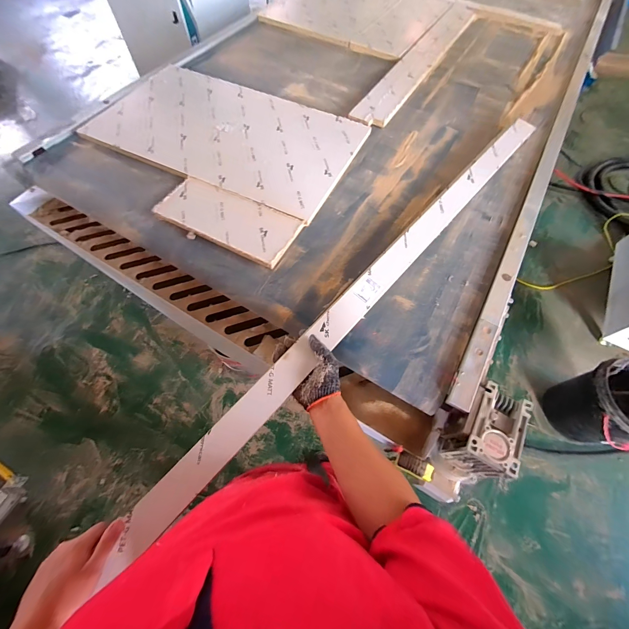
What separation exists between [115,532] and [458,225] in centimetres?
97.7

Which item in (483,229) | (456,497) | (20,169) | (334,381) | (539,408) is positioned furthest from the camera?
(539,408)

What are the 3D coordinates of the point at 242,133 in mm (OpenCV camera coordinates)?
(-234, -584, 932)

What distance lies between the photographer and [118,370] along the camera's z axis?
1662 mm

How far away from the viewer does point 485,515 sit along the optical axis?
1350 mm

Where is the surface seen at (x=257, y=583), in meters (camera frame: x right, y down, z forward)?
(-0.044, 0.205, 0.219)

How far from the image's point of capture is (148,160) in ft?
2.831

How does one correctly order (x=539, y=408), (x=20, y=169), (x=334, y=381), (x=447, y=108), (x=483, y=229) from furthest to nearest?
(x=539, y=408) > (x=447, y=108) > (x=20, y=169) > (x=483, y=229) > (x=334, y=381)

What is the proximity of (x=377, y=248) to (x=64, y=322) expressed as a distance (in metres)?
2.100

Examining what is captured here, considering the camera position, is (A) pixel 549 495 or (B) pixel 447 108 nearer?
(B) pixel 447 108

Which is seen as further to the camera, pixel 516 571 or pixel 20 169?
pixel 516 571

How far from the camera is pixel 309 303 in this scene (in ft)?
2.190

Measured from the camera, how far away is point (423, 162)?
91.9 centimetres

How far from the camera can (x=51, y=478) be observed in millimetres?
1403

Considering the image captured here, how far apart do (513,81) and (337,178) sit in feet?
3.399

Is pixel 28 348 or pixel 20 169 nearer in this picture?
pixel 20 169

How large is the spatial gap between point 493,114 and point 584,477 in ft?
5.855

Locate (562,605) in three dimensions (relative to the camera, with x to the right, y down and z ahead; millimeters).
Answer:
(1033, 1212, 1200)

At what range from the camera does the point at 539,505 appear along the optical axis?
4.631 feet

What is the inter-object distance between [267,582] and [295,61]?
1617 mm

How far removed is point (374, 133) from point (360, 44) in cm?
66.4

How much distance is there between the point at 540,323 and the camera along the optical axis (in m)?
1.979

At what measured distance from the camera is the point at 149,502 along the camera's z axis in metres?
0.456
